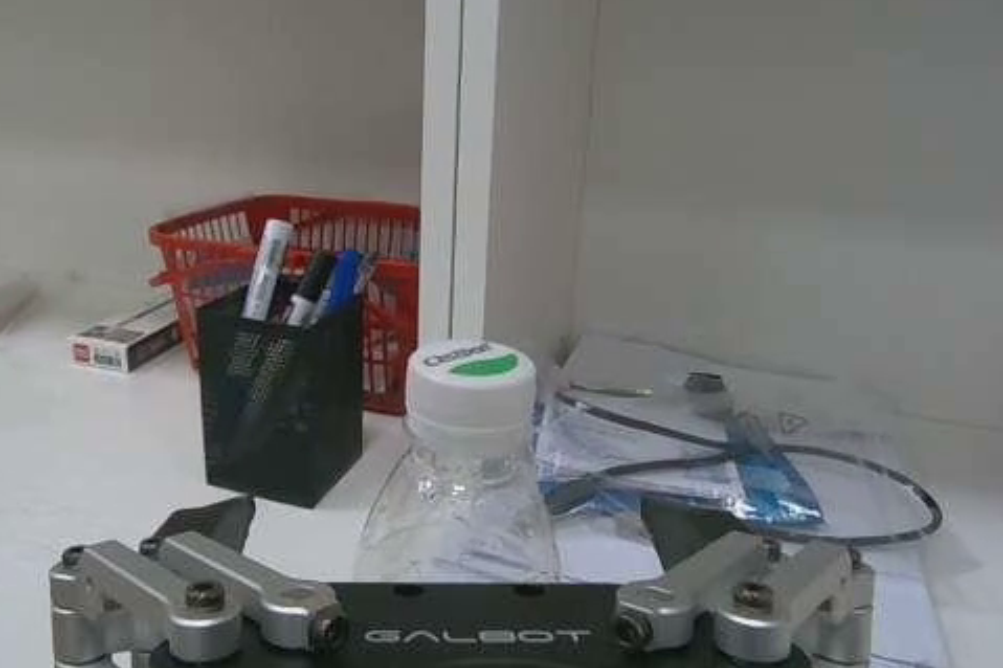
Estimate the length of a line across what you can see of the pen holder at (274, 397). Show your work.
Physical size ≈ 9.4 cm
Edges: (202, 397), (361, 397)
Apparent size = 361 - 202 = 159 px
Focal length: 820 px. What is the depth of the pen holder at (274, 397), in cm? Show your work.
Distance from the camera = focal length * physical size / apparent size = 820 * 9.4 / 159 = 48.5 cm
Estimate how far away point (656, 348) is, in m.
0.647
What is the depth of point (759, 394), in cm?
56.0
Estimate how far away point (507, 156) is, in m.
0.443
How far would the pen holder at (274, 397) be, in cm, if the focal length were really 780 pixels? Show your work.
Distance from the camera = focal length * physical size / apparent size = 780 * 9.4 / 159 = 46.1 cm
